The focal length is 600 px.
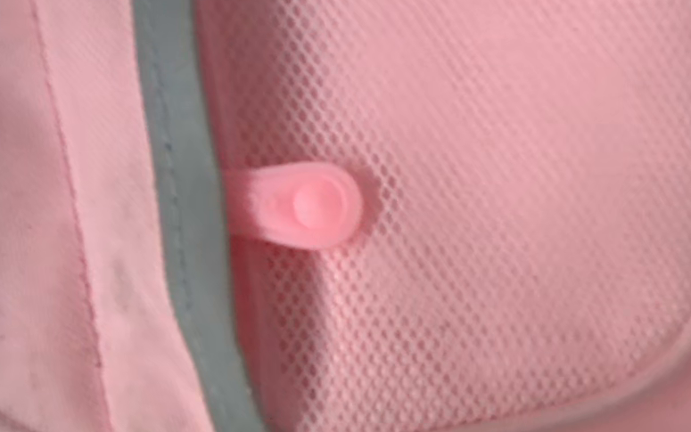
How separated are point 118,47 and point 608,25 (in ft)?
0.26

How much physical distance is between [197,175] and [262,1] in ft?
0.09

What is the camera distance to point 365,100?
103 mm

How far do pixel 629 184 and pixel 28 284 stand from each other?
0.10 metres

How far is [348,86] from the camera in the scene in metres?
0.10

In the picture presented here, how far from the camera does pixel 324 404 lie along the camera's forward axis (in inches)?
4.21

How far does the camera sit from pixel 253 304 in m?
0.11

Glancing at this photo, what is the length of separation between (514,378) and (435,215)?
30mm

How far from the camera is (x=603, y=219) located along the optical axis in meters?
0.10

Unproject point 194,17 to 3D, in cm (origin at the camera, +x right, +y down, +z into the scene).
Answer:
(-2.1, -2.8, 10.4)

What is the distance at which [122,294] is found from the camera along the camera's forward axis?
0.11m

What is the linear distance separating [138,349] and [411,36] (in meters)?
0.07

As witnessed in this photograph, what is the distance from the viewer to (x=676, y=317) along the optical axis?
0.312 feet

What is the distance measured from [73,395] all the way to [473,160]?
0.08 meters

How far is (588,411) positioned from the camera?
9.8cm

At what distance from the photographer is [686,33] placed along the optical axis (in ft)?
0.31

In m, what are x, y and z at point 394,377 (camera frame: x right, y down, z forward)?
(0.009, 0.026, 0.103)

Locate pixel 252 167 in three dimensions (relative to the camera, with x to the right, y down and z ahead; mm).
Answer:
(-13, -7, 105)
